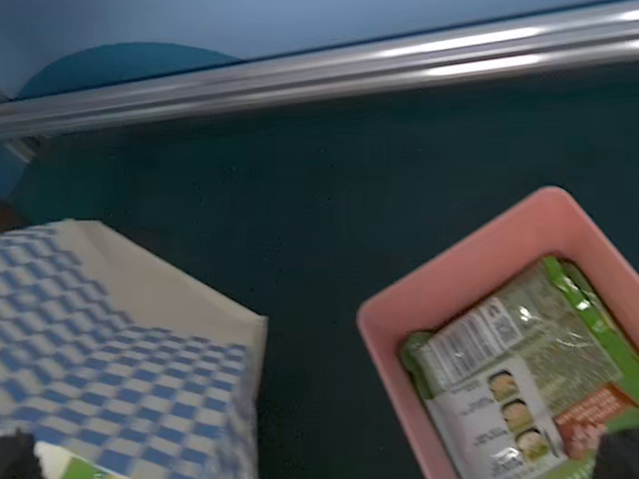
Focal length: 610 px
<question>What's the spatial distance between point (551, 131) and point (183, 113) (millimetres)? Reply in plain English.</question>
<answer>The real-world distance between point (551, 131) and point (183, 113) is approximately 369 millimetres.</answer>
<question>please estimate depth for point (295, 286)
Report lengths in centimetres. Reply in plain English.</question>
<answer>Relative to the camera, point (295, 286) sits at a depth of 55.9 centimetres.</answer>
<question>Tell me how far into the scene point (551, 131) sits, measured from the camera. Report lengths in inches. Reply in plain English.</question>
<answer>Along the camera's viewing axis, point (551, 131) is 20.8 inches out.</answer>
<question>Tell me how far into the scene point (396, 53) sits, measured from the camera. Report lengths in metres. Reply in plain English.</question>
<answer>Along the camera's viewing axis, point (396, 53) is 0.536 metres out.</answer>
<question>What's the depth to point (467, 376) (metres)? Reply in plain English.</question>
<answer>The depth of point (467, 376) is 0.438 metres.</answer>
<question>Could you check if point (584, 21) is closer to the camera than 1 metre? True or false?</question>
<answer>true</answer>
